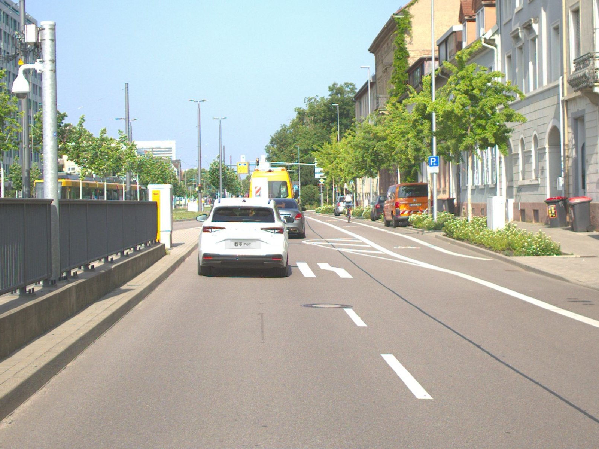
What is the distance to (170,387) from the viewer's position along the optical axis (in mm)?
10659

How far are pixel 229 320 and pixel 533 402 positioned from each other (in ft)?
23.4

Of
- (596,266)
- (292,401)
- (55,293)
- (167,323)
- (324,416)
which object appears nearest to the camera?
(324,416)

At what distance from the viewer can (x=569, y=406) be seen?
33.1 feet

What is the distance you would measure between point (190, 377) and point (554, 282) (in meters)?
16.0

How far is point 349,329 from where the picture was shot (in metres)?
15.9

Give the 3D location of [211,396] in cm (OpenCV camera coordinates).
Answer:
(-70, 136, 1021)

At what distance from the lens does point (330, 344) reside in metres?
14.2

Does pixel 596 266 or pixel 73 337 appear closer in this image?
pixel 73 337

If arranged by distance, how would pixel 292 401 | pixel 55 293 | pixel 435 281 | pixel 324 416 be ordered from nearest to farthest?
pixel 324 416, pixel 292 401, pixel 55 293, pixel 435 281

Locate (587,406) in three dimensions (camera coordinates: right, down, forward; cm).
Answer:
(226, 142, 1013)

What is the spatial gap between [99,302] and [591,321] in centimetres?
669

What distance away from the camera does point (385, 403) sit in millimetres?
10077

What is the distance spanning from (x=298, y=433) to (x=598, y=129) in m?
35.8

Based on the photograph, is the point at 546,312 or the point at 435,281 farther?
the point at 435,281

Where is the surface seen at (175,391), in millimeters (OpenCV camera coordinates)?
(-1007, 1348, 10437)

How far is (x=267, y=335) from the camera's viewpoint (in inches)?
588

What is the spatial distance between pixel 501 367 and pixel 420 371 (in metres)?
0.93

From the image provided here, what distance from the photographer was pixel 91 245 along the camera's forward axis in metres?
17.3

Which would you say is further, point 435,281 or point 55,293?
point 435,281

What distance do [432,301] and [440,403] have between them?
10.6 meters

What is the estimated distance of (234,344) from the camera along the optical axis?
13935 millimetres

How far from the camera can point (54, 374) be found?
10.6 metres
